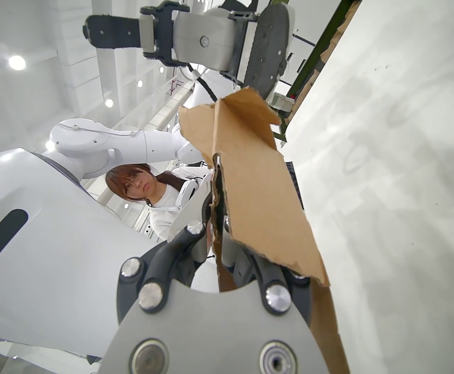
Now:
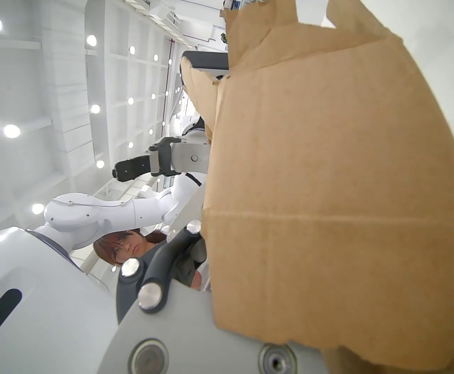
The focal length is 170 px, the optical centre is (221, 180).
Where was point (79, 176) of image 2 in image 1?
[89, 115]
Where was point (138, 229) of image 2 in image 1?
[149, 168]
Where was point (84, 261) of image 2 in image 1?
[100, 195]
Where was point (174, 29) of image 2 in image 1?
out of view
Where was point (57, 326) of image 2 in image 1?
[66, 247]
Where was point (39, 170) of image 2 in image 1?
[49, 106]
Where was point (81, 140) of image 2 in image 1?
[89, 75]
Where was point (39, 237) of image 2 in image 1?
[47, 161]
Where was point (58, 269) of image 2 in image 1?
[66, 192]
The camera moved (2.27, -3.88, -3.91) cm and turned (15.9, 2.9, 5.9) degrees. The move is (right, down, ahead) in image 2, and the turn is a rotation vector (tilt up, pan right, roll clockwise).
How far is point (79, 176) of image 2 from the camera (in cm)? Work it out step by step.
In image 1: (89, 115)
Lens distortion: too large to triangulate
Estimated depth ≈ 410.5 cm
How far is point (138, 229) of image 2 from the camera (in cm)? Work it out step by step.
In image 1: (149, 168)
Lens distortion: small
With the camera's turn undone = (149, 168) rotated by (-15.9, -2.9, -5.9) degrees = (138, 224)
Shift in y = 224 - 229 = -5 px, too small to triangulate
Estimated depth ≈ 79.6 cm
